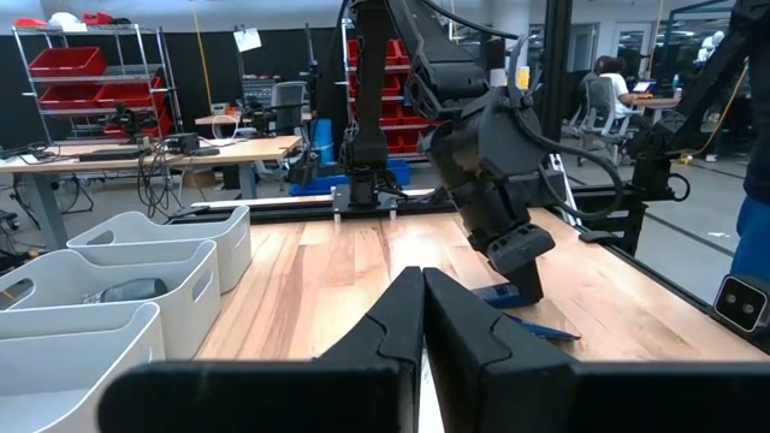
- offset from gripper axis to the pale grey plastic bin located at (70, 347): Left by 28 cm; down by 16 cm
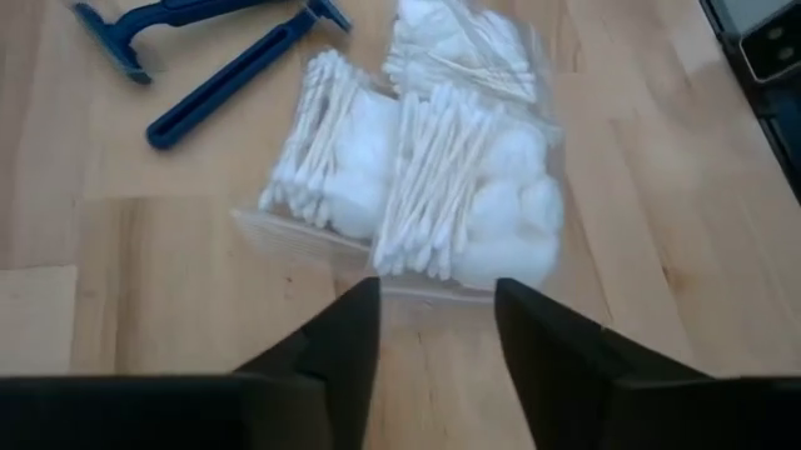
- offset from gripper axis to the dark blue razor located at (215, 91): Left by 9 cm; up by 5 cm
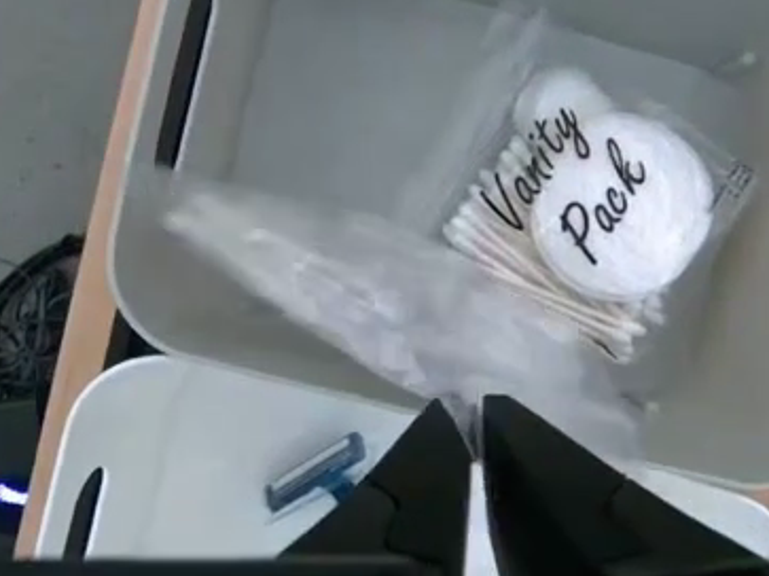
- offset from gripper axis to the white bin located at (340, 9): Left by 4 cm; up by 7 cm
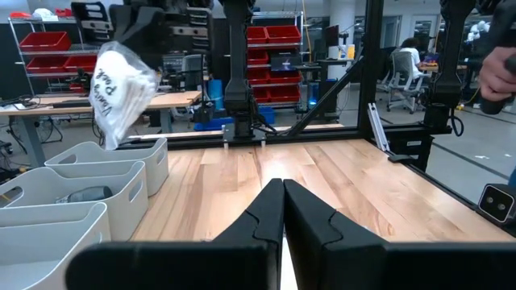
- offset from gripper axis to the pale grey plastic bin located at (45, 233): Left by 29 cm; down by 16 cm
